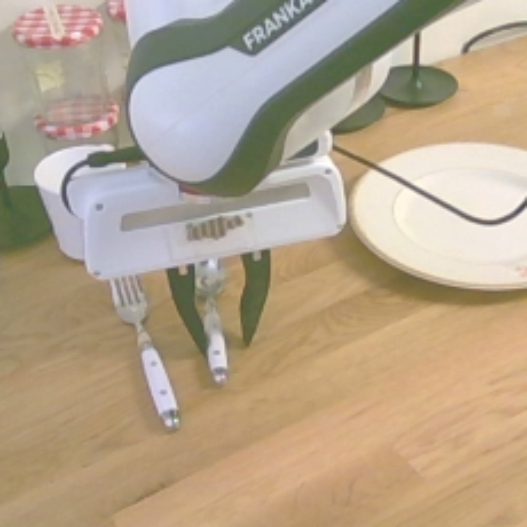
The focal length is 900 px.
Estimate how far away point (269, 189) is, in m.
0.667
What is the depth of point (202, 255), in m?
0.678
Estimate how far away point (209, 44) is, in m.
0.445
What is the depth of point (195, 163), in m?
0.475
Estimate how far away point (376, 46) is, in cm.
41.0
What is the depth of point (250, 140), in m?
0.459
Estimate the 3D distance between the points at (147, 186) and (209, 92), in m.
0.197
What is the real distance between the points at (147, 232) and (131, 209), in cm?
2.1
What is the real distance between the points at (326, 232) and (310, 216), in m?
0.021
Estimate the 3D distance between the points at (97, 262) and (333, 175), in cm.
18.3
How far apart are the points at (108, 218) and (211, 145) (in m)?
0.199
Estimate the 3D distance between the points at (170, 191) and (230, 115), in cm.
19.8
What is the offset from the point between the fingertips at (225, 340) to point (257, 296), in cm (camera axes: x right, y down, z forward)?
2.9, -3.7, -2.9
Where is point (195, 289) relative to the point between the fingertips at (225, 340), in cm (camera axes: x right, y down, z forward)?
-1.8, -4.4, -5.0
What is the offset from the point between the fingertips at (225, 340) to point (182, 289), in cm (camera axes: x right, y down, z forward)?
-2.8, -4.4, -5.4
